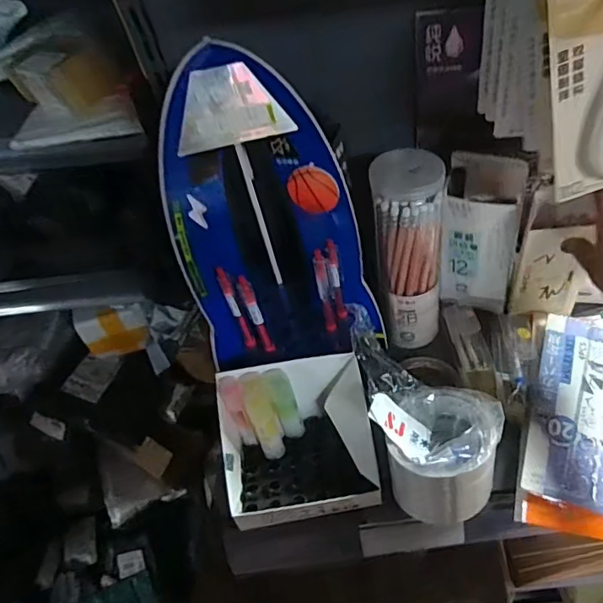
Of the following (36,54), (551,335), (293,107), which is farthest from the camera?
(36,54)

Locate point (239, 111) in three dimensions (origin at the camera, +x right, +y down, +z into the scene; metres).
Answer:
(-0.039, -0.133, 0.396)

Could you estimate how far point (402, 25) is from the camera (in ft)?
1.493

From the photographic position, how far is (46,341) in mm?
1286

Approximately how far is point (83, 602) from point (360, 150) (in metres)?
1.401

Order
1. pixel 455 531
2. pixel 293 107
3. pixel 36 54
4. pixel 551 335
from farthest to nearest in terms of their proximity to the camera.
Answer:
pixel 36 54 > pixel 551 335 > pixel 455 531 > pixel 293 107

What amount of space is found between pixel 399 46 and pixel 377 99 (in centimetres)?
4.7

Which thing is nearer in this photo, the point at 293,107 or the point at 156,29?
the point at 293,107

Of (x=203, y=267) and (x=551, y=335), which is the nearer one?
(x=203, y=267)

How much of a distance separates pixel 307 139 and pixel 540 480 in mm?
340

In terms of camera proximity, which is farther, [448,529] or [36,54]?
[36,54]

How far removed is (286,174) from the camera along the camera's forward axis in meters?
0.433

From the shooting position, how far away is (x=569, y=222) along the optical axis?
481mm

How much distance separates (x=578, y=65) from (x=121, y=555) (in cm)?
146.9

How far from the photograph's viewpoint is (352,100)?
0.491 meters

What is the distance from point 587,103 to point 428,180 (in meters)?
0.142

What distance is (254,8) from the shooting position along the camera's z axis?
17.95 inches

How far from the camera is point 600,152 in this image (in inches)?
13.97

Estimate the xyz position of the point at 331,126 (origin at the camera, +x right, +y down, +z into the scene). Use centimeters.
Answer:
(3.4, -16.2, 50.2)

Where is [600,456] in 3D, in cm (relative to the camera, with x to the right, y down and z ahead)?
(27.0, 14.0, 41.3)

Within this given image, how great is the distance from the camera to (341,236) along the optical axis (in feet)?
1.588

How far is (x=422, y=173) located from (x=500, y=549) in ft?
1.311

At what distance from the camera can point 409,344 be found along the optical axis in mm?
564
